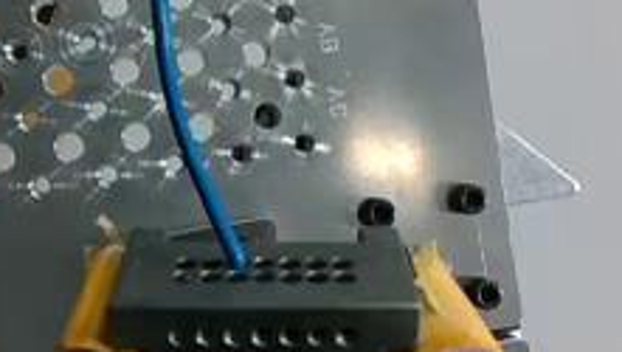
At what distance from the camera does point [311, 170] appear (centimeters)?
26.1 cm

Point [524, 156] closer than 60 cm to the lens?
Yes

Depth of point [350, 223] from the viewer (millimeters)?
264 mm

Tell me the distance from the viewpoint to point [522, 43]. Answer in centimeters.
29.1 cm

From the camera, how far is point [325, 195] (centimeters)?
26.2 cm

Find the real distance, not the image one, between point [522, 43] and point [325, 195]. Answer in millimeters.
89 mm

